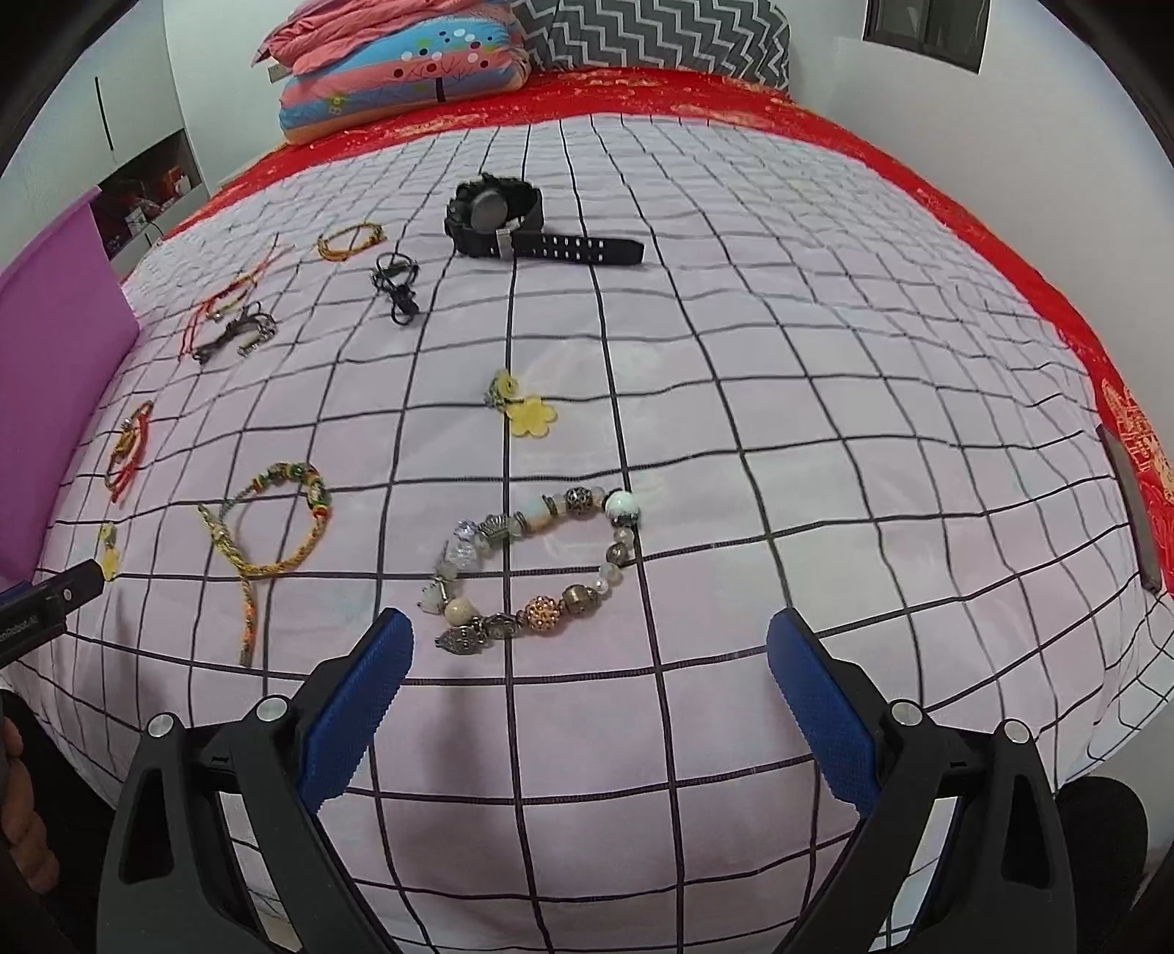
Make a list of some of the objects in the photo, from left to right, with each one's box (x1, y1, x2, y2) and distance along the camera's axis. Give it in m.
- black cord bracelet: [192, 302, 277, 365]; 0.243 m
- beaded bracelet: [197, 462, 331, 667]; 0.159 m
- black cord bracelet: [371, 252, 420, 327]; 0.263 m
- beaded bracelet: [418, 486, 640, 655]; 0.137 m
- black wristwatch: [445, 174, 643, 265]; 0.260 m
- yellow flower hair tie: [484, 369, 558, 438]; 0.186 m

